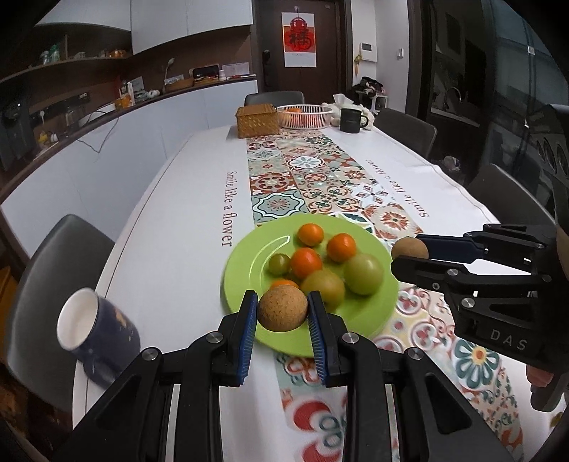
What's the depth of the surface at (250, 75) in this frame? 147.4 cm.
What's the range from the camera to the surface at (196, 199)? 44.6 cm.
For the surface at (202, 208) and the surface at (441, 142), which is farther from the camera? The surface at (441, 142).
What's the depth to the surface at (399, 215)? 37.1 cm.
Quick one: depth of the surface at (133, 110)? 101.8 cm.
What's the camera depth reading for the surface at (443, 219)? 35.7 cm.
